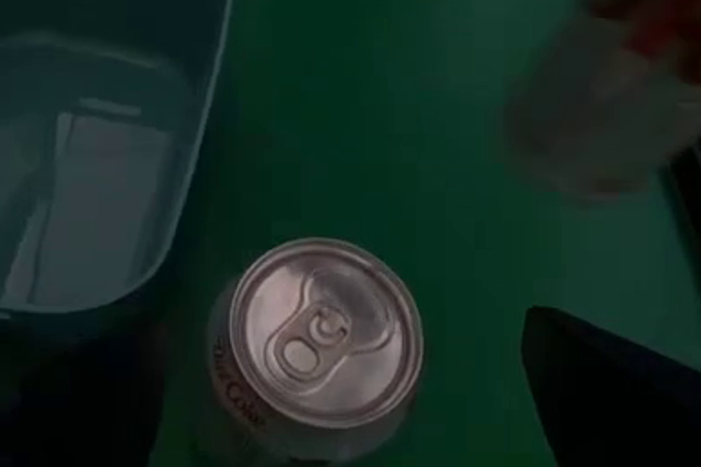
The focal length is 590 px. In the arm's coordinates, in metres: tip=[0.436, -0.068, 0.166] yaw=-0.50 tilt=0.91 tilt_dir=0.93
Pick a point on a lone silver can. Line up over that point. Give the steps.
Lone silver can: pixel (312, 355)
Going straight down, the gripper lands at: (279, 400)
Offset right in the image ≈ 0.009 m
Offset up in the image ≈ 0.012 m
Image right, in the arm's axes = (cos(yaw), sin(yaw)) = (cos(-0.50), sin(-0.50)) = (0.878, -0.479)
Image up, in the arm's axes = (-sin(yaw), cos(yaw)) = (0.479, 0.878)
Move = offset right × image right + offset up × image up = 0.009 × (0.878, -0.479) + 0.012 × (0.479, 0.878) = (0.014, 0.006) m
New position = tip + move = (0.436, -0.068) + (0.014, 0.006) = (0.450, -0.062) m
Distance to move = √(0.014² + 0.006²) = 0.015 m
Lined up already (within 0.02 m)? 0.015 < 0.02, so yes
